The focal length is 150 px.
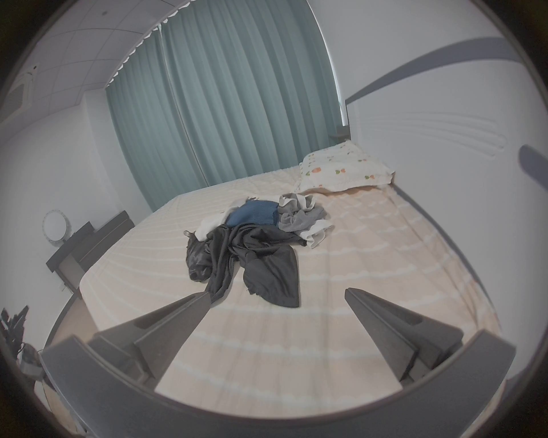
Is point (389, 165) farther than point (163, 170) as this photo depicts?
No

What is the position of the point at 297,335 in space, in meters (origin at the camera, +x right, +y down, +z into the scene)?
(0.042, 0.204, 0.215)

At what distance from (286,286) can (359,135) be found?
3.138 ft

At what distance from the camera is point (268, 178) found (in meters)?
1.103

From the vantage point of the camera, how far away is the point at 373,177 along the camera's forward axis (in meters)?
0.535

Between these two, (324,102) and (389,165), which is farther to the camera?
(324,102)

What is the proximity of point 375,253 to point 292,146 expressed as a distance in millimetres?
1396

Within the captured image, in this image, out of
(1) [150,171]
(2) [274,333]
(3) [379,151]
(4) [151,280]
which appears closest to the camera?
(2) [274,333]

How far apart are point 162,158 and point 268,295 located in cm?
240.9

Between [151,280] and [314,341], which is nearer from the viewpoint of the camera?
[314,341]

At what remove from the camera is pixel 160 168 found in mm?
1845

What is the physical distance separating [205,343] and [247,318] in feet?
0.350

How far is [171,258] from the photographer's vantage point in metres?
0.530

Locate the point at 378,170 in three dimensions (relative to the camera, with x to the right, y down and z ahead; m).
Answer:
(0.450, -0.206, 0.530)

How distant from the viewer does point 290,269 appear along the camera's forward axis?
33.1 cm

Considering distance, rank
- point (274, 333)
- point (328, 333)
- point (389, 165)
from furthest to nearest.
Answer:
point (389, 165), point (274, 333), point (328, 333)

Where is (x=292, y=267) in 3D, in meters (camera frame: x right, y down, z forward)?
(0.045, 0.114, 0.334)

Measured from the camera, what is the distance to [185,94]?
122.6 cm

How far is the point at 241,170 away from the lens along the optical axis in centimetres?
167.6

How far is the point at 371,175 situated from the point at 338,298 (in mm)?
529

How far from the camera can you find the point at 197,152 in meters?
1.618

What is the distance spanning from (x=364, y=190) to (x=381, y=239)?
297mm

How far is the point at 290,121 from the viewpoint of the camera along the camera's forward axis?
1.304 m
